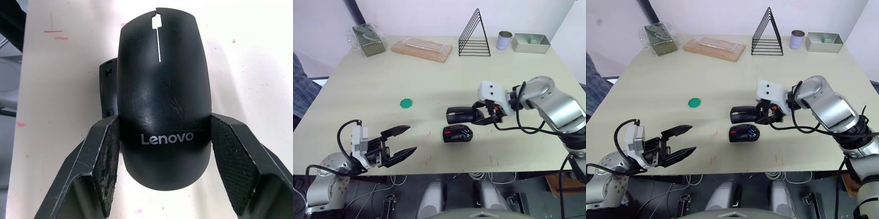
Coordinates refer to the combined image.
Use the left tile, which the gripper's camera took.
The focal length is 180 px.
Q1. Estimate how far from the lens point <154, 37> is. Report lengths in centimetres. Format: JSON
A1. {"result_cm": 9.8}

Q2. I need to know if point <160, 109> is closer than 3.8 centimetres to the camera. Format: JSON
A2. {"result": false}

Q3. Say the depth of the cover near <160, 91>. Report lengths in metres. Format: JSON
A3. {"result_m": 0.090}

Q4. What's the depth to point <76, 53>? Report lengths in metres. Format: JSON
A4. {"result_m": 0.209}

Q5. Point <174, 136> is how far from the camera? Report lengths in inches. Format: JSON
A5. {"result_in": 3.4}

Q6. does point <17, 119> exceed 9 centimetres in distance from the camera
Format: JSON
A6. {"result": true}

